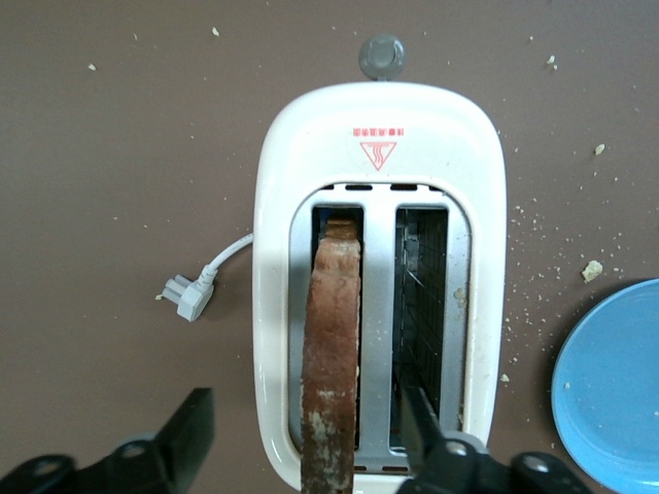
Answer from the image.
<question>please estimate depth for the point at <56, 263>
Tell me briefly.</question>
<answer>Around 36.6 cm.</answer>
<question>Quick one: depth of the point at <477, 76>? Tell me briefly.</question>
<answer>I'd say 33.7 cm.</answer>
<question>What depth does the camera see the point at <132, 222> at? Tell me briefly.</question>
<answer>I'd estimate 35.9 cm.</answer>
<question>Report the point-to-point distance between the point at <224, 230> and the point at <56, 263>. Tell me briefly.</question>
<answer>Close to 16.3 cm.</answer>
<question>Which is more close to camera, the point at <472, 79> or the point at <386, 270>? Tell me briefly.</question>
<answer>The point at <386, 270> is closest.</answer>
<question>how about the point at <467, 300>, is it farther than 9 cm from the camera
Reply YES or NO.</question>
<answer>YES</answer>
